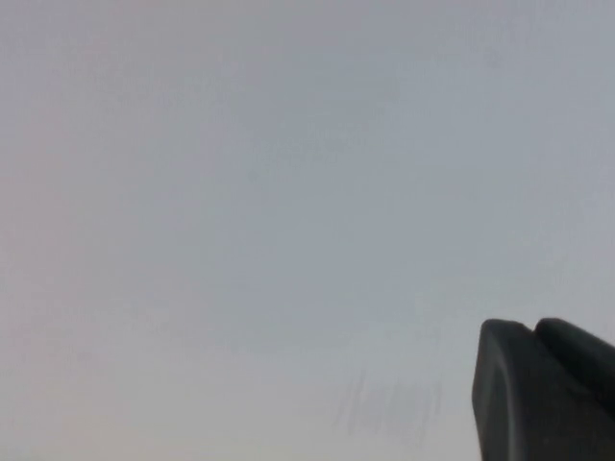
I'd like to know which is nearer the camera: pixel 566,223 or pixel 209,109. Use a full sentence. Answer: Comparing pixel 566,223 with pixel 209,109, the nearer to the camera is pixel 209,109.
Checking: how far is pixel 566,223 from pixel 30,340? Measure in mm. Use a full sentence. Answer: The distance from pixel 566,223 to pixel 30,340 is 584 millimetres.
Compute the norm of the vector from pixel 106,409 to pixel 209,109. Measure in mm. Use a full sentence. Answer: From pixel 106,409 to pixel 209,109 it is 343 millimetres.
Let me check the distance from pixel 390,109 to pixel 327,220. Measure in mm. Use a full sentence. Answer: The real-world distance between pixel 390,109 and pixel 327,220 is approximately 151 millimetres.
